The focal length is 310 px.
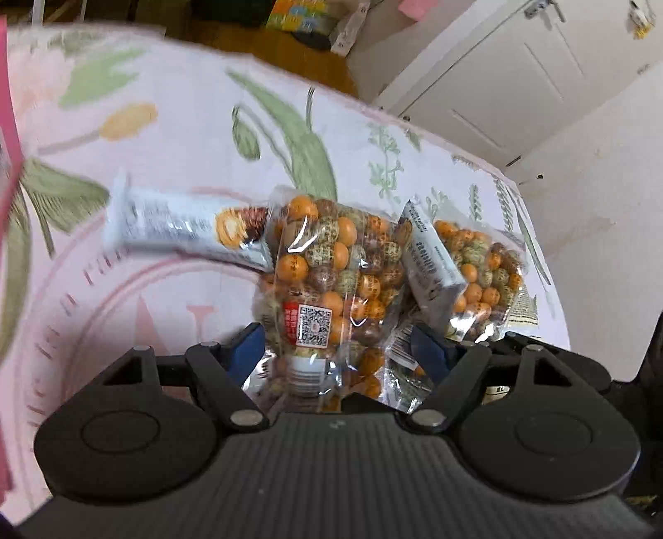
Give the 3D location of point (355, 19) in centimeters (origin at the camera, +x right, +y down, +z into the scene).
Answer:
(10.0, -116.4, 119.8)

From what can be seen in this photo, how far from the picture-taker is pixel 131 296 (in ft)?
0.454

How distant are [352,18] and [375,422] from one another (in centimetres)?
165.5

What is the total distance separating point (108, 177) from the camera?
15.2 cm

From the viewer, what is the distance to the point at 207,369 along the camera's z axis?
0.266 ft

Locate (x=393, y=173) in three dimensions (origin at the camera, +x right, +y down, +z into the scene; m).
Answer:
(0.060, -0.084, 0.307)

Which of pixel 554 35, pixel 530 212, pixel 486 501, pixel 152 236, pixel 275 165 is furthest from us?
pixel 530 212

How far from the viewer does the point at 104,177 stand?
0.493 feet

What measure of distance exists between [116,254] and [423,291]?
17.7 centimetres

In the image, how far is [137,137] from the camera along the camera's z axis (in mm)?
172

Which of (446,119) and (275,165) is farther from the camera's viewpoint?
(446,119)

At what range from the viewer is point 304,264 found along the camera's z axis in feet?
0.484

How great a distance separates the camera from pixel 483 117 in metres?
1.245

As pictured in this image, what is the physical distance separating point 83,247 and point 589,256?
173.7cm

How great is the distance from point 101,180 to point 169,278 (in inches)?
3.17

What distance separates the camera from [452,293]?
0.543ft

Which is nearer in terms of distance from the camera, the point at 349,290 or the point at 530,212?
the point at 349,290
